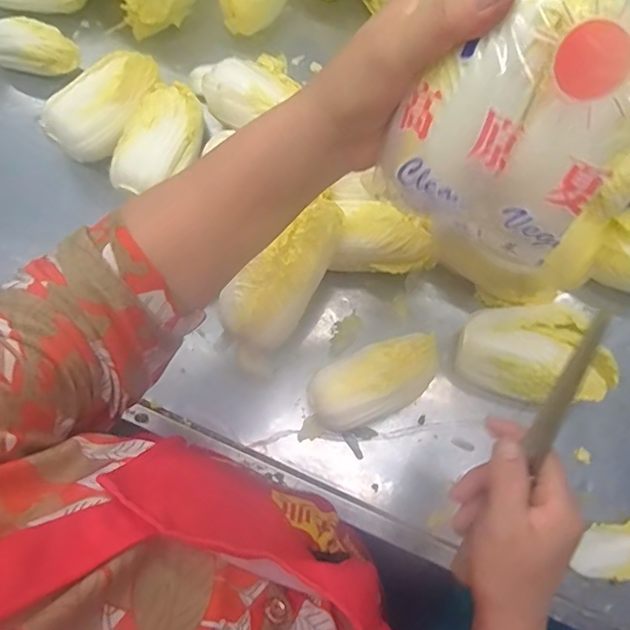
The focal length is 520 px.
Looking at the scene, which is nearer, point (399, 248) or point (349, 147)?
point (349, 147)

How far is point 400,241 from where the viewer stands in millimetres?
506

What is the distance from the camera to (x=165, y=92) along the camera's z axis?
57.6 cm

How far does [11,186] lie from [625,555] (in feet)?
2.520

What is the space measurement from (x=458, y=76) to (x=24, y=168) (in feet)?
1.832

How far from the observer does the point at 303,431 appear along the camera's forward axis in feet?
1.715

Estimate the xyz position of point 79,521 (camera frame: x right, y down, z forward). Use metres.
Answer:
(-0.096, 0.084, 0.209)

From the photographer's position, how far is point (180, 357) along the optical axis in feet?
1.836

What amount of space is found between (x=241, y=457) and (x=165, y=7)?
52.9 centimetres

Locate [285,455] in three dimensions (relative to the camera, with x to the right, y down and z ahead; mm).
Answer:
(-30, 143, 518)

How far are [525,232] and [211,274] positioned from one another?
0.180 metres

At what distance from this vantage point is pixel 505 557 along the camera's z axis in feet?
0.948

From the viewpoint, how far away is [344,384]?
48.0cm

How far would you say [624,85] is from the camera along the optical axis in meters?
0.208

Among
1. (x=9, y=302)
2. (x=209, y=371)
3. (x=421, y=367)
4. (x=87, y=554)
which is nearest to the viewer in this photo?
(x=87, y=554)

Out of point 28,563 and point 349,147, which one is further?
point 349,147

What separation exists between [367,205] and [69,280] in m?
0.309

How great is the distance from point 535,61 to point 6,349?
0.890 ft

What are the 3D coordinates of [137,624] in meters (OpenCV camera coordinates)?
(-0.071, 0.124, 0.203)

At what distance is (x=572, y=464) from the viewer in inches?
20.05

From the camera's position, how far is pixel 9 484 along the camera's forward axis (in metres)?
0.212

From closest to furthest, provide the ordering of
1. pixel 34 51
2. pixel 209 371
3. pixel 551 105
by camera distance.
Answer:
pixel 551 105, pixel 209 371, pixel 34 51

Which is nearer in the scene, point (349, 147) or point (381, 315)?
point (349, 147)
